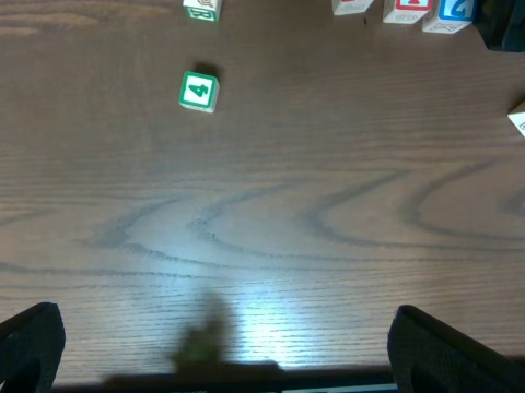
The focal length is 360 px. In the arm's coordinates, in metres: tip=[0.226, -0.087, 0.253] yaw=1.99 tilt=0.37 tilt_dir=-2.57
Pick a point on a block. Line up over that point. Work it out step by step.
Block: pixel (201, 86)
Spot straight below the gripper: (236, 205)
Error right in the image ≈ -0.031 m
Error up in the image ≈ 0.111 m
Image right, in the arm's axes = (cos(yaw), sin(yaw)) = (cos(1.99), sin(1.99)) = (-0.407, 0.913)
Image up, in the arm's axes = (-sin(yaw), cos(yaw)) = (-0.913, -0.407)
Move = error right × image right + error up × image up = -0.031 × (-0.407, 0.913) + 0.111 × (-0.913, -0.407) = (-0.089, -0.073) m
New position = tip + move = (0.226, -0.087) + (-0.089, -0.073) = (0.137, -0.160) m
Length of the move = √((-0.089)² + (-0.073)²) = 0.115 m
Lined up before moving (within 0.02 m)? 0.115 ≥ 0.02, so no
